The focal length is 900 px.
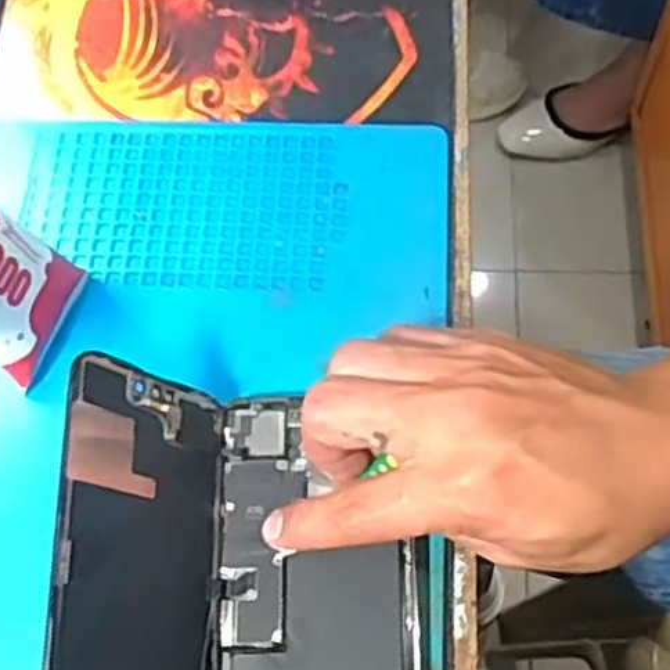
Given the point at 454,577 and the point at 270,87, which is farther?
the point at 270,87

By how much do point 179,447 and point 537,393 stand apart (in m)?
0.130

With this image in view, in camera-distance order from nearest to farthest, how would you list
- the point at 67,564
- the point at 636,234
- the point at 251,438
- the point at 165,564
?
the point at 67,564, the point at 165,564, the point at 251,438, the point at 636,234

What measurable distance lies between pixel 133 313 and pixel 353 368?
0.123 metres

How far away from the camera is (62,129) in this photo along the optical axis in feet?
1.411

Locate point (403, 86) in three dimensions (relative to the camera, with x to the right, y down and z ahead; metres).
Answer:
(0.032, -0.117, 0.431)

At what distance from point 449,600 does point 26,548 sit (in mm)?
166

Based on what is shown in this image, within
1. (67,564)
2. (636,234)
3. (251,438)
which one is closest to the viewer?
(67,564)

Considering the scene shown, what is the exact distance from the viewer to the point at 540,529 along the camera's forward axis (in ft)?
0.916

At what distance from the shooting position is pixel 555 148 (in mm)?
1247

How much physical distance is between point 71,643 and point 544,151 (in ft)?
3.617

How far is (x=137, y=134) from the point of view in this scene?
0.425 m

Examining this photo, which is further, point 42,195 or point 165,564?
point 42,195

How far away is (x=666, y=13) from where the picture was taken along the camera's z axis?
1.046 meters

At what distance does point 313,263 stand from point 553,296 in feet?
2.755

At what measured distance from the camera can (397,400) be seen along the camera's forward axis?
29.3 centimetres

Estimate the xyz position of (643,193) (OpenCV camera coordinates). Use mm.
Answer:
(414, -190, 1208)

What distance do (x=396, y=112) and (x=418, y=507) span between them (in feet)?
0.685

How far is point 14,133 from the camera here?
0.432 meters

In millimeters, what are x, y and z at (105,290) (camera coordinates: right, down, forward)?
(-98, -19, 394)

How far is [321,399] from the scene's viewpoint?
299 millimetres

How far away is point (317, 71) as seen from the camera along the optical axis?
43.7cm

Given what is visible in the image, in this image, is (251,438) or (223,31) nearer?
(251,438)
